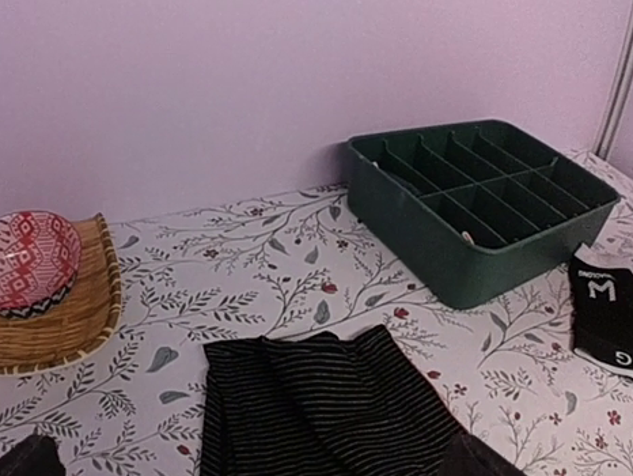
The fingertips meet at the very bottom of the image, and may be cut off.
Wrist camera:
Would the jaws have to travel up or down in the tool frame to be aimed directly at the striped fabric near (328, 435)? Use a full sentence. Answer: To aim directly at the striped fabric near (328, 435), the end effector must shift, in its own frame, down.
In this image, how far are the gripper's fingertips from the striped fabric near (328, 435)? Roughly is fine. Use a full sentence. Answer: The Euclidean distance from the gripper fingertips to the striped fabric is 0.23 meters.
